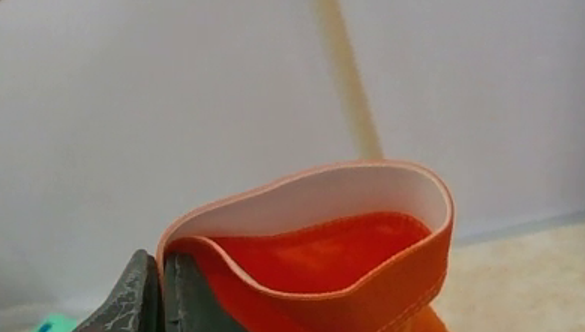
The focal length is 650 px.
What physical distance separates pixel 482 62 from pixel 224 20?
28.4 centimetres

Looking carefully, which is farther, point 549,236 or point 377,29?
point 549,236

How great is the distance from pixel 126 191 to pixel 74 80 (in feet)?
0.576

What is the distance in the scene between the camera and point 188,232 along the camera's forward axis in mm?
145

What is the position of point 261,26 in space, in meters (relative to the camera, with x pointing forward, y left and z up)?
(0.717, 0.036, 0.153)

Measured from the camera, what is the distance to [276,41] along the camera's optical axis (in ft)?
2.387

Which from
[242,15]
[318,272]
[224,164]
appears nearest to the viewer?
[318,272]

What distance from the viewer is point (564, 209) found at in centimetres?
86.9

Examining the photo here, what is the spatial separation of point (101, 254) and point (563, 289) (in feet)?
1.953

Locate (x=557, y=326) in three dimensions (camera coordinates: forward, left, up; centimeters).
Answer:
(73.5, -27.5, -17.0)

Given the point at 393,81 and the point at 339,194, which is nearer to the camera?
the point at 339,194

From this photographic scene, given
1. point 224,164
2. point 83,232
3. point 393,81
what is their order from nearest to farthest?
point 393,81 → point 224,164 → point 83,232

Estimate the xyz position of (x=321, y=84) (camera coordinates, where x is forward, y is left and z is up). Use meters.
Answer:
(0.761, -0.030, 0.093)

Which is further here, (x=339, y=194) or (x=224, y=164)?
(x=224, y=164)

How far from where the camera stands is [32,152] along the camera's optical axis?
0.814m

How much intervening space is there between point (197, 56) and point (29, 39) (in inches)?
7.80

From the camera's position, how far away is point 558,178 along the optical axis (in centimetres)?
84.3

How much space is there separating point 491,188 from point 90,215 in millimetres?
525

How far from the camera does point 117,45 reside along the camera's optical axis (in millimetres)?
725

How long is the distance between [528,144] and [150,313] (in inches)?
30.20

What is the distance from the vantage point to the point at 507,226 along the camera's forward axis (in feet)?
2.860

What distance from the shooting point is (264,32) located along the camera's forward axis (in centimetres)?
72.2

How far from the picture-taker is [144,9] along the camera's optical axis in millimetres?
702
